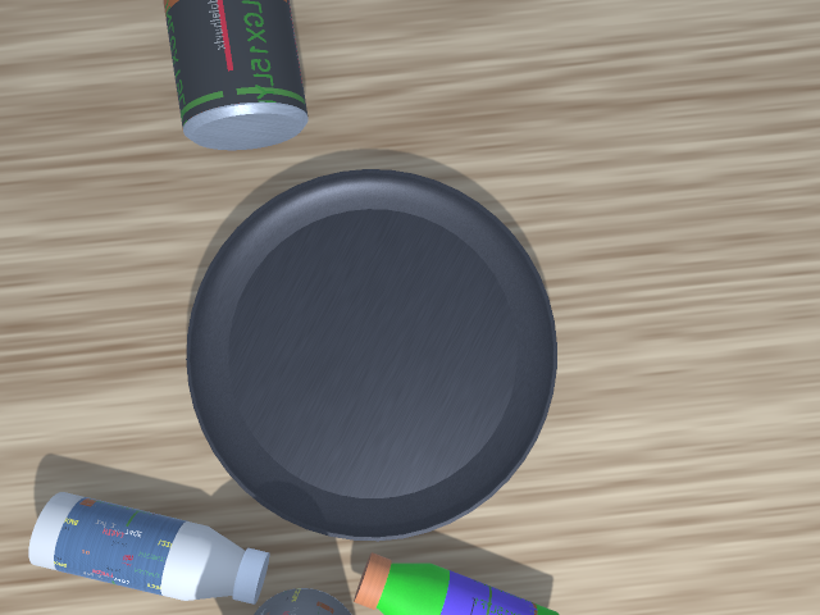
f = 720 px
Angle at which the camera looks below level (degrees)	87
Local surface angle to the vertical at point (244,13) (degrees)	67
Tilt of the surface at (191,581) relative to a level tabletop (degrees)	21
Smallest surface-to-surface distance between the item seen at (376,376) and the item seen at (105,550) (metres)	0.022
